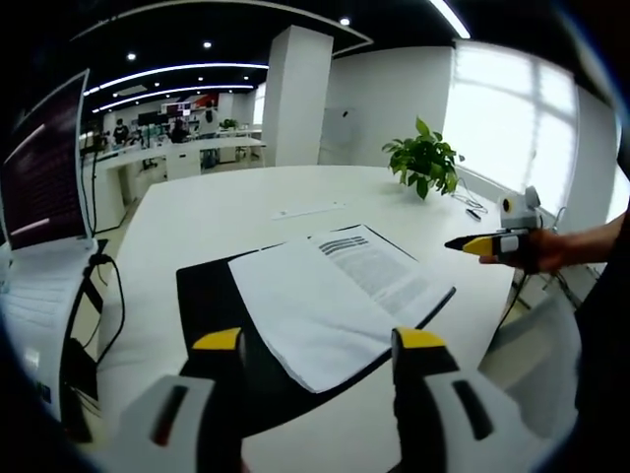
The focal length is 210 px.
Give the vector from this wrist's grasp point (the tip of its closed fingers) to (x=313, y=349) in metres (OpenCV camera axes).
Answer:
(-0.009, 0.092, 0.132)

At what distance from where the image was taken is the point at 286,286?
1.139 ft

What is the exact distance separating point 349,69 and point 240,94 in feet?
16.984

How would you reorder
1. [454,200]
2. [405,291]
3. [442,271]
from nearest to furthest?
[405,291]
[442,271]
[454,200]

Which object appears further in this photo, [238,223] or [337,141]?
[337,141]

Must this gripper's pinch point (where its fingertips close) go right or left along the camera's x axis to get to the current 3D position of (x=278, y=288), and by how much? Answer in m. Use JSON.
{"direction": "left", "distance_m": 0.071}

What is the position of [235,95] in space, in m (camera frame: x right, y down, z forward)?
(-2.970, -5.120, 5.836)

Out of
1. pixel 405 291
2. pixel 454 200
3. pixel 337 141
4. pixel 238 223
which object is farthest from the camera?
pixel 337 141

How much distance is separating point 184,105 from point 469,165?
18.134 feet

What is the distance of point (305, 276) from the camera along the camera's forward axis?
372 mm

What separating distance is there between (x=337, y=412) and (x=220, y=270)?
31.1cm

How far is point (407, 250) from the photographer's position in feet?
1.632

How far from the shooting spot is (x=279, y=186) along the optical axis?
813 millimetres

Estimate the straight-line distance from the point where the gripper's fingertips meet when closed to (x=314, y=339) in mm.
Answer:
168

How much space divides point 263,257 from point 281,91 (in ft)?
9.005

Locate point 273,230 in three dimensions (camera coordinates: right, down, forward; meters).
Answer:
(-0.111, -0.015, 0.511)

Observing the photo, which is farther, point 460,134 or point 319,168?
point 460,134

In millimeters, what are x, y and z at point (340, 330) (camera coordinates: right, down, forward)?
(33, 136, 276)

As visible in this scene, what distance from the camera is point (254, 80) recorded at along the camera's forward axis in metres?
5.464

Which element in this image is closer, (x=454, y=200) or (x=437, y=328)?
(x=437, y=328)

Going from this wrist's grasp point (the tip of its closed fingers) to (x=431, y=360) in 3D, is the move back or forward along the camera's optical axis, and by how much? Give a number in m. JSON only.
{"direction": "back", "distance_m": 0.048}

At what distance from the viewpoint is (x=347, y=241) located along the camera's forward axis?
48.5 centimetres

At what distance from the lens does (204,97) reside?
5330 millimetres

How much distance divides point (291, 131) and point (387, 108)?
4.683 ft

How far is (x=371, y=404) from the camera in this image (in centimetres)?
18.4

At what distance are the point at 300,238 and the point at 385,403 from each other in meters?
0.380

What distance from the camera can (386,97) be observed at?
2400 millimetres
